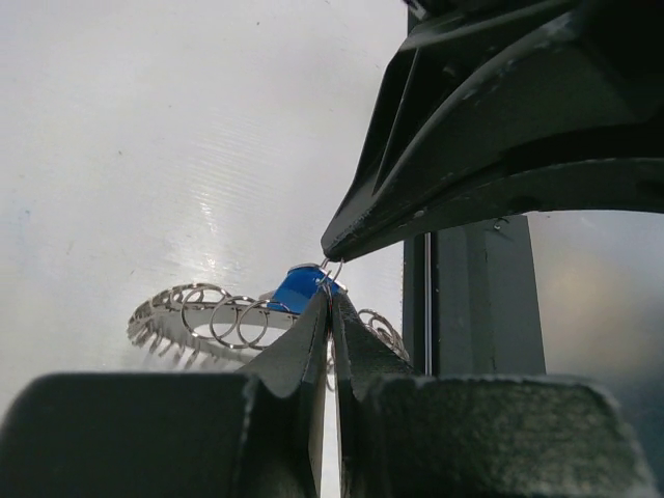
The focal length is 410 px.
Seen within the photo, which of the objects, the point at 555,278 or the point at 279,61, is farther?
the point at 555,278

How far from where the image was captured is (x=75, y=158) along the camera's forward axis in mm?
302

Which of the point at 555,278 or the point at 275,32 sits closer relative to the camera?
the point at 275,32

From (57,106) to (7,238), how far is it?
11.2 centimetres

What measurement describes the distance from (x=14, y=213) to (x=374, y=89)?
0.358 metres

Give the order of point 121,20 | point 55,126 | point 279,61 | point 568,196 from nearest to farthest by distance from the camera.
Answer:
1. point 568,196
2. point 55,126
3. point 121,20
4. point 279,61

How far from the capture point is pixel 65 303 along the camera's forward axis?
0.267m

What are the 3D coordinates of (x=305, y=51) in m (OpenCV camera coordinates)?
(-0.031, -0.220, 0.436)

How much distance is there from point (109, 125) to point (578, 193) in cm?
33.8

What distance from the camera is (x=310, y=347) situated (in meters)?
0.095

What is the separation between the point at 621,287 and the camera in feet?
1.673

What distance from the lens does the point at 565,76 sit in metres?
0.072

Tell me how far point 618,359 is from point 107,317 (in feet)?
1.710

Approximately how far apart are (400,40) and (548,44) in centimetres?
50.1

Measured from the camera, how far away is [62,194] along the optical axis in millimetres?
290

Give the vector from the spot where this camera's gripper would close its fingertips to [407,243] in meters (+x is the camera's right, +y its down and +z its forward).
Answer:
(0.074, -0.029, 0.256)

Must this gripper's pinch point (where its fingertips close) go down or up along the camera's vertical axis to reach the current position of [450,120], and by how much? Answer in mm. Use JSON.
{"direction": "up", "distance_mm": 50}

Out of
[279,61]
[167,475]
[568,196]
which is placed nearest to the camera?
[167,475]

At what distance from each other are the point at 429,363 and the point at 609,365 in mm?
241

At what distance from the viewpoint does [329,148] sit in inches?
15.84

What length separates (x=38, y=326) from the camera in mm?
257

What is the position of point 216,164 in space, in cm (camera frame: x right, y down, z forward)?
(-10.1, -7.8, 34.7)

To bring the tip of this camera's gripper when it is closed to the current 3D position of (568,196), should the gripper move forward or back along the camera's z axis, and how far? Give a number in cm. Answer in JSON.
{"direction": "back", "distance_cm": 4.8}

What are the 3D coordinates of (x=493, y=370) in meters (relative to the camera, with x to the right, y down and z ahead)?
(0.150, 0.109, 0.383)

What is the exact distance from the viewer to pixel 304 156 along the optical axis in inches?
15.26

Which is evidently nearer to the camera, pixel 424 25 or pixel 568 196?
pixel 568 196

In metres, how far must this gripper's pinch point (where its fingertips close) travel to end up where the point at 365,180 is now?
0.049
